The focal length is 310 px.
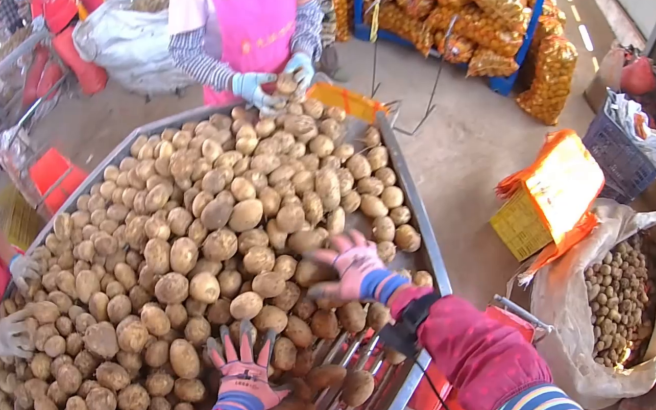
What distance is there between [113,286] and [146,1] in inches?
90.75

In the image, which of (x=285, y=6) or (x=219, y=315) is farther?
(x=285, y=6)

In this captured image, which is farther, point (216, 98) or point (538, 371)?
point (216, 98)

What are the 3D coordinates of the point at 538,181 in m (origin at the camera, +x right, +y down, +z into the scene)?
(0.818, -0.075, 1.016)

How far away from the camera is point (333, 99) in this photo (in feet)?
3.54

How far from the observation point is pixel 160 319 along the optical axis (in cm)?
48.1

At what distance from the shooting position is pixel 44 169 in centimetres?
92.9

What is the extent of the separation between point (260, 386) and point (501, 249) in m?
1.42

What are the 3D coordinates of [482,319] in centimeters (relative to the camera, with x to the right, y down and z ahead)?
(20.7, 15.4, 36.2)

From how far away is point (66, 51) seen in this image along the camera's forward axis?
1.65 meters

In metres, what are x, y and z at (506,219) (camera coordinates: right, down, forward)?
(0.876, 0.085, 1.357)

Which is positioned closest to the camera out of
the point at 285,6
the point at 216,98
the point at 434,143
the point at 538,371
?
the point at 538,371

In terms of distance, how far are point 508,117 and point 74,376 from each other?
2448 mm

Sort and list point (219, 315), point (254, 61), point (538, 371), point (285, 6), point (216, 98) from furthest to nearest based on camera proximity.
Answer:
point (216, 98) > point (254, 61) > point (285, 6) > point (219, 315) > point (538, 371)

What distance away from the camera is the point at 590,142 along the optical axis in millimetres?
1340

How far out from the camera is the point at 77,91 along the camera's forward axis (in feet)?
7.58

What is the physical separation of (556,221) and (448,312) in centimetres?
86.8

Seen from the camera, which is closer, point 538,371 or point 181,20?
point 538,371

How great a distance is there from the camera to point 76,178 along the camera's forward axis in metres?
0.94

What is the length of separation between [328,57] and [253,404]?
78.92 inches

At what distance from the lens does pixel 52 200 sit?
0.92 metres

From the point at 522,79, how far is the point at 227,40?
2.19m

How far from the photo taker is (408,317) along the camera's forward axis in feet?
1.41
